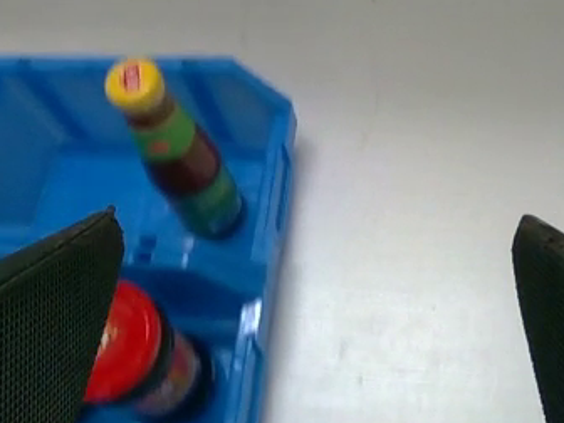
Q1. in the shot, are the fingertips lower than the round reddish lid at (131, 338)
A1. no

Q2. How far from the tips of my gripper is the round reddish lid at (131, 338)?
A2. approx. 25.4 cm

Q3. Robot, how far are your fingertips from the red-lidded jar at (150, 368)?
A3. approx. 25.5 cm

